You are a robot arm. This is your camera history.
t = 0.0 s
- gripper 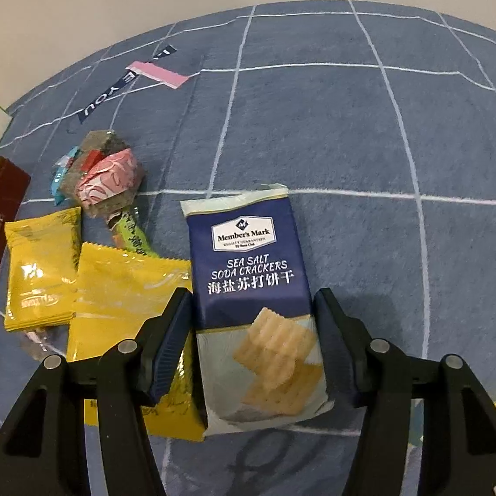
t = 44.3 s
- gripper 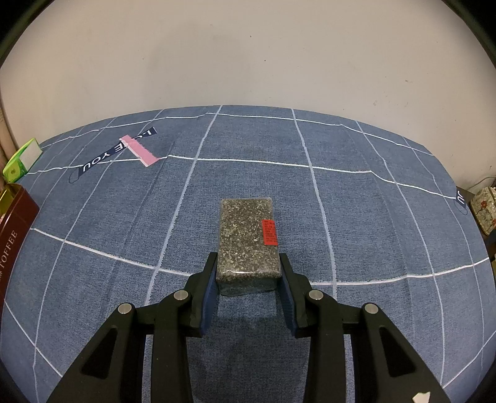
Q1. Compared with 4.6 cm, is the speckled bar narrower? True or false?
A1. true

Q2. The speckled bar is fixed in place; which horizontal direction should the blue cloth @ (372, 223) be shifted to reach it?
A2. left

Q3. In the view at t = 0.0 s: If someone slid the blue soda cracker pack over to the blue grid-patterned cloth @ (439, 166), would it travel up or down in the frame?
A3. up

